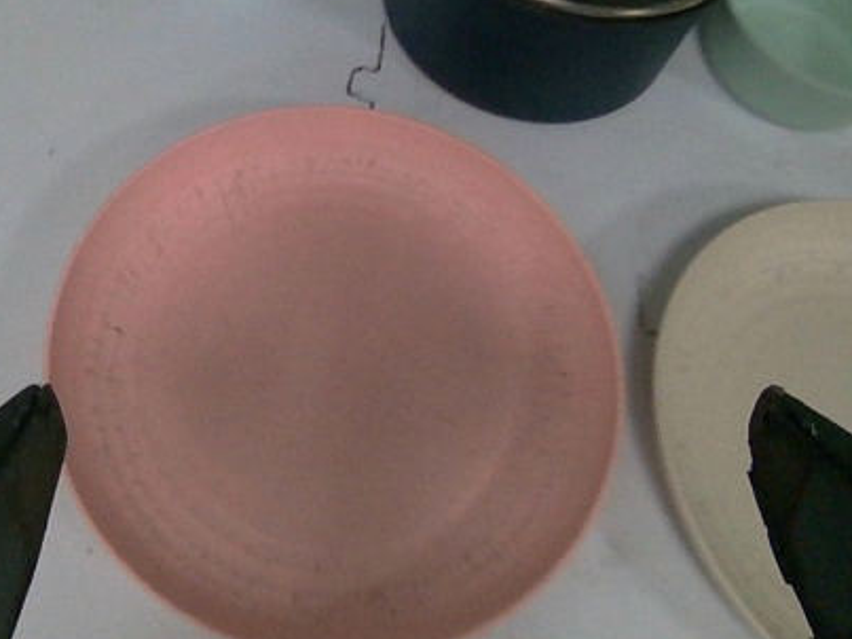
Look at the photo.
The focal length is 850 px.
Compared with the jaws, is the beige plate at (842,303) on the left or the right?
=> Right, no doubt.
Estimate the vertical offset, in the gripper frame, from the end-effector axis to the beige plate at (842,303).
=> Shift 158mm down.
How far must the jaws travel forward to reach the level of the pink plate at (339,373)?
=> 194mm.
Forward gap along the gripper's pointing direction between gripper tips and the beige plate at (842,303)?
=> Roughly 236mm.
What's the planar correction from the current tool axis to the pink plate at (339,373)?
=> Move the gripper 2mm right and 163mm down.
